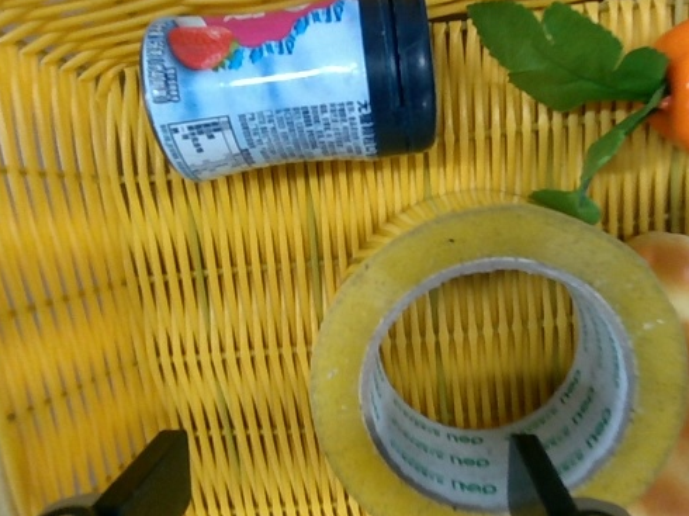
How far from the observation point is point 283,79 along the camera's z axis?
14.6 centimetres

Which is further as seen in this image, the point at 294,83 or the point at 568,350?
the point at 568,350

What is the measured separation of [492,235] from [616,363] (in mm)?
58

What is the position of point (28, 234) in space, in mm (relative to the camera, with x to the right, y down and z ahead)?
(-102, -8, 185)

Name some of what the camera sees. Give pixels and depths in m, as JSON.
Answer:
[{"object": "tape", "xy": [342, 387], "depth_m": 0.164}]

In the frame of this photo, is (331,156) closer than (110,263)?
Yes

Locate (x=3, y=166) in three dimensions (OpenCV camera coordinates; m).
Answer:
(-0.106, -0.029, 0.177)

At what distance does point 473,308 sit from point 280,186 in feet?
0.279

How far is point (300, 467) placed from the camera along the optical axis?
0.227 meters

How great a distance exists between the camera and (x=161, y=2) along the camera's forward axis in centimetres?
16.3

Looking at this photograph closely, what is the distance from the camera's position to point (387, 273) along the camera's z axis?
0.505 feet

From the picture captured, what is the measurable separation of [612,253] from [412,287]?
5.7 cm

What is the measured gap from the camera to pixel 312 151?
16.0cm

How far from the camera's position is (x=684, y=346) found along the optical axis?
0.150 m

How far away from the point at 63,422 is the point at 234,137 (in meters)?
0.119

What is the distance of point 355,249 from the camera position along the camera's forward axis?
0.662ft

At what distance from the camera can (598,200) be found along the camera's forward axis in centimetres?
18.6

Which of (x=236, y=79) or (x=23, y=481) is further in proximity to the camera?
(x=23, y=481)
